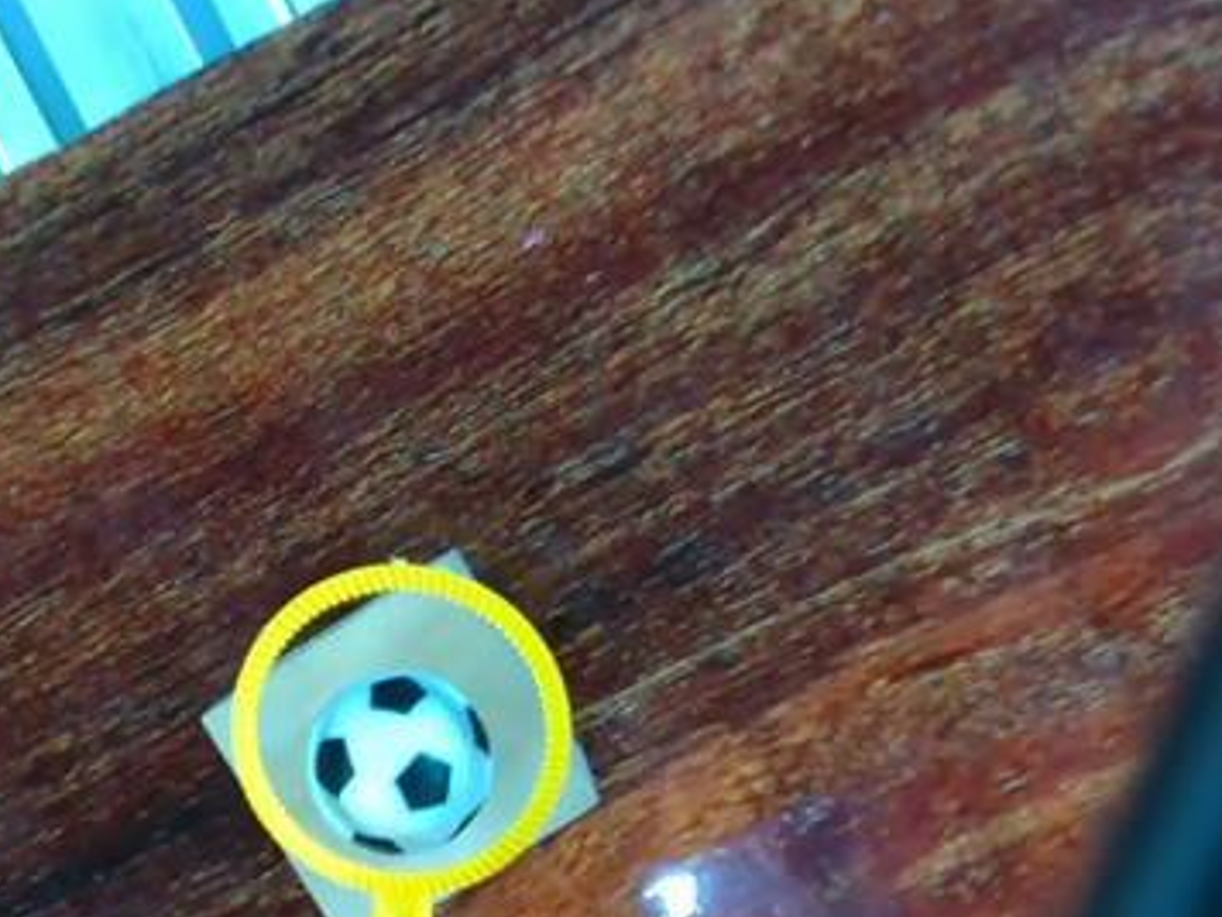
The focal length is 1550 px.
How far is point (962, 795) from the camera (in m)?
0.371
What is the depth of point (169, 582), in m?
0.377
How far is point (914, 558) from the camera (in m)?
0.368
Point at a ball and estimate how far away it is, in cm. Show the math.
Pixel: (399, 736)
Edges: (310, 762), (489, 762)
Span in pixels = 489 - 310 = 179 px
Actual span: about 3.3 cm
Distance = focal length * actual span / span in pixels = 1550 * 3.3 / 179 = 28.6 cm
